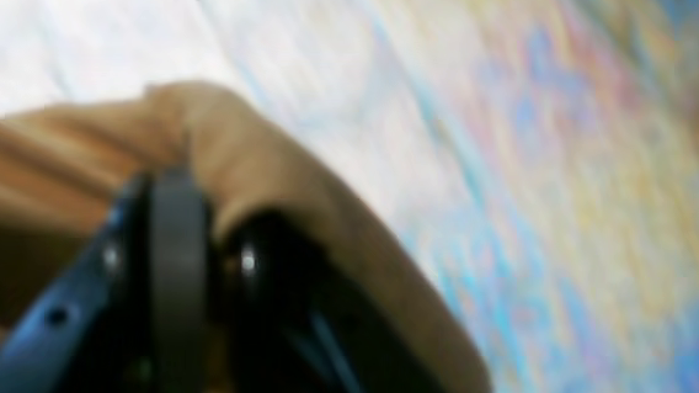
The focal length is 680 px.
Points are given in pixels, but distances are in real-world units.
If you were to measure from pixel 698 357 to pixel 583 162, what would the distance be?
104 mm

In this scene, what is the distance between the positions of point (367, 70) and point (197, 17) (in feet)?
0.371

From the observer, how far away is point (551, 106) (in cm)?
38.9

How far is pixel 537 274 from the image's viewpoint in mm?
345

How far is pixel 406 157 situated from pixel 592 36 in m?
0.121

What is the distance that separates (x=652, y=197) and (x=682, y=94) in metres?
0.062

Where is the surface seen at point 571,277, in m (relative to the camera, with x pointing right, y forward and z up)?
(0.100, 0.344, -0.039)

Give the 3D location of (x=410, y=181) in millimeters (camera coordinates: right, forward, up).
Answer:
(29, 369, 7)

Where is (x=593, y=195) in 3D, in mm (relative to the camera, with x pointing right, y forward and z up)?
(114, 364, -1)

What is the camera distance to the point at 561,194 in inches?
14.36

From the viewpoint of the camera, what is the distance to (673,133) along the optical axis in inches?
14.96

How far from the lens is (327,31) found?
16.34 inches

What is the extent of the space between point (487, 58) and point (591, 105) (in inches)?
2.29

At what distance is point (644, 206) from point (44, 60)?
0.348 meters

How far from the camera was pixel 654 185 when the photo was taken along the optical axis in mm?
367

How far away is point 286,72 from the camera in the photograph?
0.403 meters

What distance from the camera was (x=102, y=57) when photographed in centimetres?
41.0

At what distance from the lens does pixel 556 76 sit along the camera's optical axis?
0.397m
